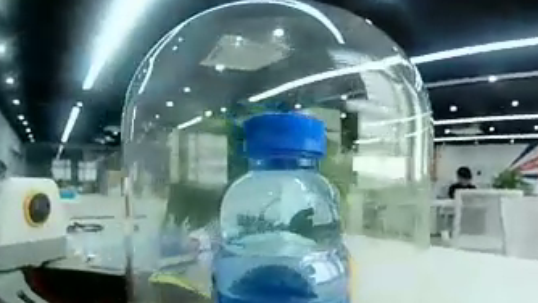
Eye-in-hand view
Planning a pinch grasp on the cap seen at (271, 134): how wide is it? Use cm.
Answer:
1.8
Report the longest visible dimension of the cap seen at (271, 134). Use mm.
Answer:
36
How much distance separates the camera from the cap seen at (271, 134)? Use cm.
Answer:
15.0
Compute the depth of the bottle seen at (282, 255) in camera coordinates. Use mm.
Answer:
141
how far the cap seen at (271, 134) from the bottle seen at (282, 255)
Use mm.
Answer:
53
